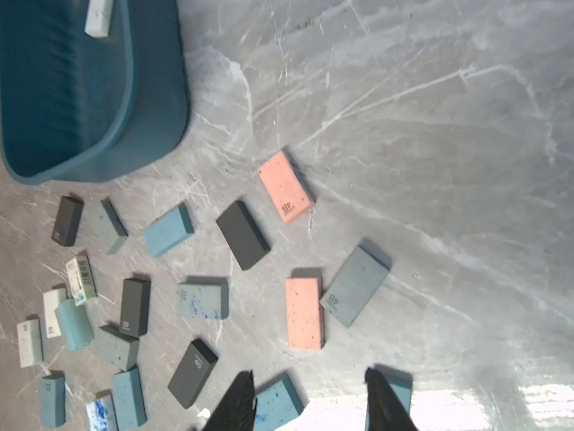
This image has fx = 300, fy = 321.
> What's the camera's distance to pixel (216,313), in centimeters? Round it. Tell me briefly.
Maybe 24 cm.
> Kindly provide the distance between pixel (382,144) and pixel (55,424). Report lengths in centimeters. Round it. Tell me briefly.
Close to 40 cm.
> Camera-to-pixel (29,6) range, in centimeters? Round it. Tell me briefly.
It's roughly 32 cm from the lens.
> Let me know the depth of pixel (320,149). Report lengths in centimeters. Round it. Tell me briefly.
Its depth is about 22 cm.
> What's the distance from my viewpoint to pixel (401,183), in centimeters? Round it. Tell me briefly.
Somewhere near 19 cm.
